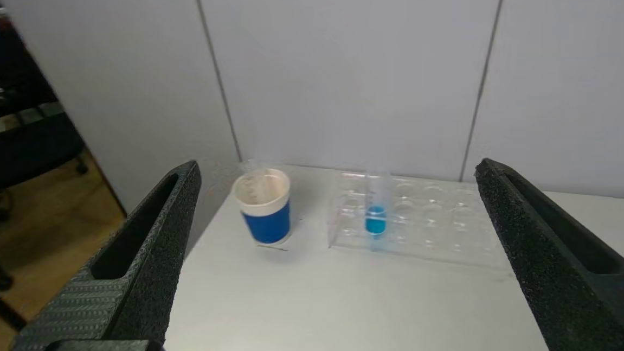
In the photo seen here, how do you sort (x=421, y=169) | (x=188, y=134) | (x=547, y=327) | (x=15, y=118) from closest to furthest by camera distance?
(x=547, y=327) < (x=421, y=169) < (x=188, y=134) < (x=15, y=118)

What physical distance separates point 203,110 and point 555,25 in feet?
1.83

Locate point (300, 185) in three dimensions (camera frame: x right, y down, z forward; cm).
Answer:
(-2.1, 1.9, 64.5)

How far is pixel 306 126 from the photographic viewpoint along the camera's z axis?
2.013ft

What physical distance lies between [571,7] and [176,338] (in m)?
0.61

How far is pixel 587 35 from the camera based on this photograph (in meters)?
0.42

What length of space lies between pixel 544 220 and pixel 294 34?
0.48 meters

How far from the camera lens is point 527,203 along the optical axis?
0.10m

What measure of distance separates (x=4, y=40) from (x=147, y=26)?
5.910 feet

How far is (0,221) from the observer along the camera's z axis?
6.068 ft

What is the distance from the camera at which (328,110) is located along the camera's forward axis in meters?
0.58

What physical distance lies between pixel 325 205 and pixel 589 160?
1.339 ft

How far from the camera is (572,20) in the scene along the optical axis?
41.0 cm

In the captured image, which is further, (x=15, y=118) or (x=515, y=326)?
(x=15, y=118)

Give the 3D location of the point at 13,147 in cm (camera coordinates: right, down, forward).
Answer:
(-126.2, -11.9, 147.4)

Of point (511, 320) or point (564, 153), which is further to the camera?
point (564, 153)

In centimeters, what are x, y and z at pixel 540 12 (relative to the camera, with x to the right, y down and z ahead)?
(27.2, -19.4, 41.3)

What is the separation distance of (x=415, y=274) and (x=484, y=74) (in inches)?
11.34

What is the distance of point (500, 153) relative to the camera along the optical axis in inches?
21.50

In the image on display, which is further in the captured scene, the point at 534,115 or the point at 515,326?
the point at 534,115

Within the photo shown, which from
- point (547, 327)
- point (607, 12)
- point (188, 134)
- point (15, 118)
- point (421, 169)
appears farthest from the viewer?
point (15, 118)

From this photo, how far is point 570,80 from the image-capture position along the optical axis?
1.482 feet

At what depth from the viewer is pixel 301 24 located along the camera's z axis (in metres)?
0.50
